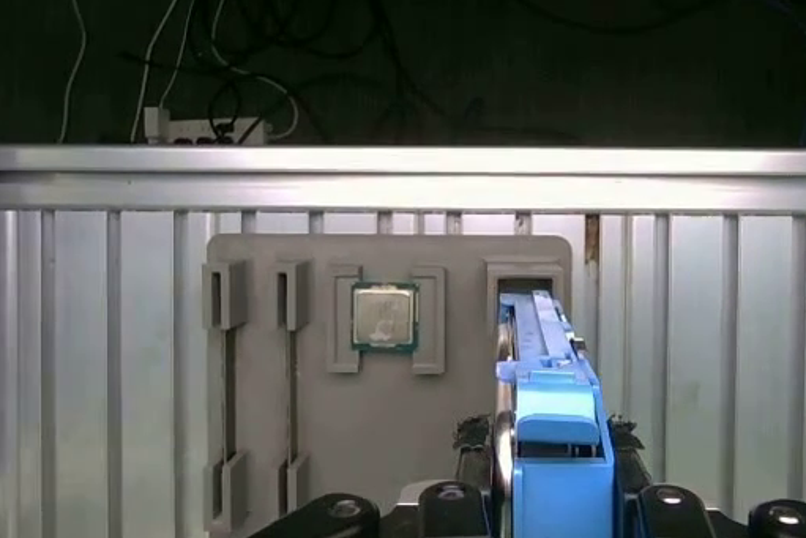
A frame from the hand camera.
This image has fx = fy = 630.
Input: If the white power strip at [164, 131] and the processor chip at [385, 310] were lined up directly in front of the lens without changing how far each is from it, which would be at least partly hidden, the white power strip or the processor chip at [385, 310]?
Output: The white power strip.
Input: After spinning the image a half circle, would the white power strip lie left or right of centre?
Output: Right.
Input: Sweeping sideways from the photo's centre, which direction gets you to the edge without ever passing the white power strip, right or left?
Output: Right.
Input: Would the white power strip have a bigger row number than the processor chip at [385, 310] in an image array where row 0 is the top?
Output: No.
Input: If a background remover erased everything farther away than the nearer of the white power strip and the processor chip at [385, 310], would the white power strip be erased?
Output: Yes.
